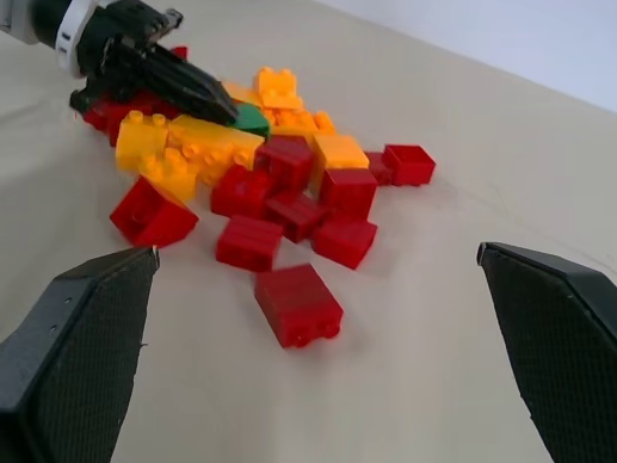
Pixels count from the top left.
Which sits further from the lens, point (x=203, y=185) or point (x=290, y=434)?
point (x=203, y=185)
camera distance: point (x=366, y=412) less than point (x=6, y=129)? Write 1 for yes and 0 for no.
1
What distance is point (x=213, y=277) from the camera at in inches? Roughly is fine.
10 inches
Point (x=344, y=278) is how far from the camera in inches? Roughly is fine.
11 inches
Distance of point (x=66, y=244) from the lens in inches? Roughly is fine.
10 inches
